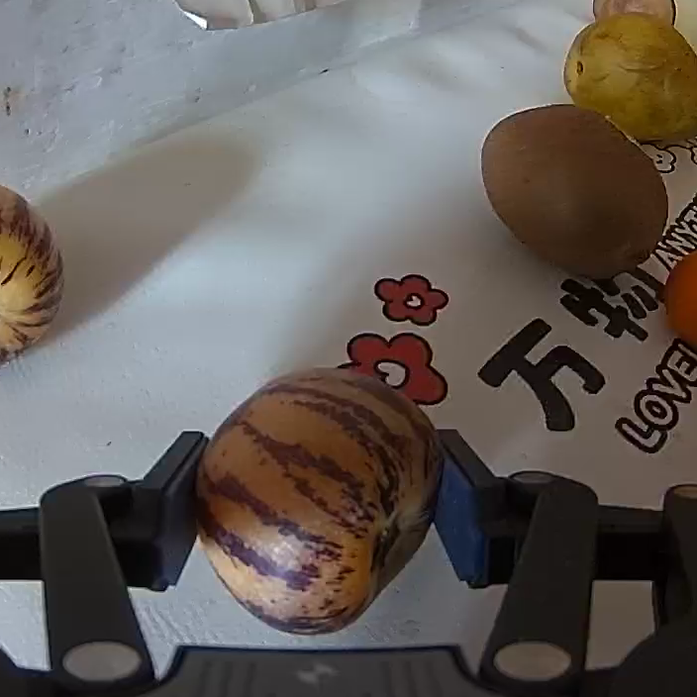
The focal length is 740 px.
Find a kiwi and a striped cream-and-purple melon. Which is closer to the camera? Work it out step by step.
Kiwi: pixel (565, 180), depth ~ 21.1 cm
Striped cream-and-purple melon: pixel (318, 480), depth ~ 11.6 cm
Compare the depths: 11.6 < 21.1
Closer: striped cream-and-purple melon
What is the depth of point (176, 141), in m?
0.27
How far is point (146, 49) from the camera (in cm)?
25.0
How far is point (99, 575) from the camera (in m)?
0.08
